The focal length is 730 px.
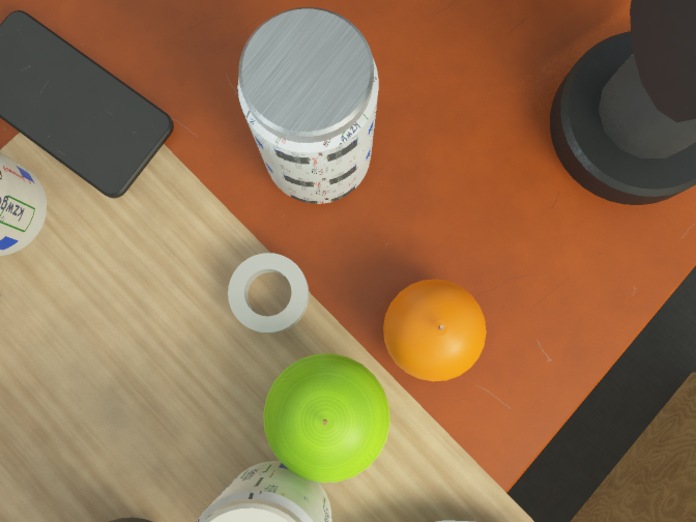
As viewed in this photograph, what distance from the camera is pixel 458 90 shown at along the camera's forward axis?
52.9 centimetres

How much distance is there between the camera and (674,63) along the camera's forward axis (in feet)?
1.166

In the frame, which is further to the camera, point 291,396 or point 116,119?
point 116,119

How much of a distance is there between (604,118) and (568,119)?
0.023 m

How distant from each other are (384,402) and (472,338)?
6.7 cm

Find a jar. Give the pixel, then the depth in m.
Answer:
(310, 102), 0.369 m

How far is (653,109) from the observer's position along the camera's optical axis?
42.5 cm

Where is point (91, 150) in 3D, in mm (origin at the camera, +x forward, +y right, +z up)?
(514, -182, 78)

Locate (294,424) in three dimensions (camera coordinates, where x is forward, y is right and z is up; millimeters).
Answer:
(427, -31, -96)

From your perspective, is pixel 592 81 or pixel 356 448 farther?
pixel 592 81

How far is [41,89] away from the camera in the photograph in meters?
0.520

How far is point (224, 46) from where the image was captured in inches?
21.02

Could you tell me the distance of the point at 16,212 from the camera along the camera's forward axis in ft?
1.551

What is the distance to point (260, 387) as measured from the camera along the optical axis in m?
0.500

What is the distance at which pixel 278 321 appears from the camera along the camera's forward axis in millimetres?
487

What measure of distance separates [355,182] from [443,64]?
11.5cm

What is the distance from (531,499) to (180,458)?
0.862 m
